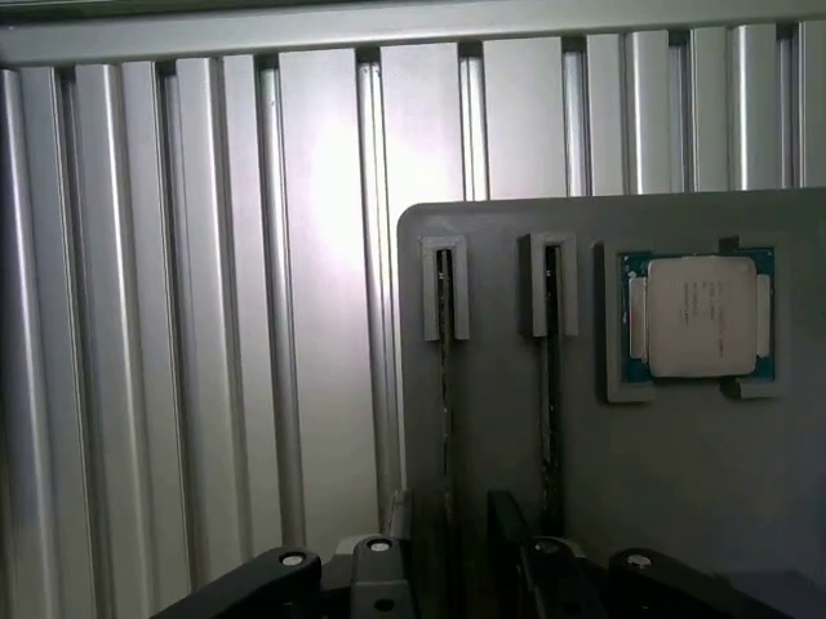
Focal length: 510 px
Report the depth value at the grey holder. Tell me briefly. 7.5 in, roughly.
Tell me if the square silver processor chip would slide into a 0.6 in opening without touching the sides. No
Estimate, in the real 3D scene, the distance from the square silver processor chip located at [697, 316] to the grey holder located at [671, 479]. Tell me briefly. roughly 2.5 in
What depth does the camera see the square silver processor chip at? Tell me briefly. Looks like 6.9 in.
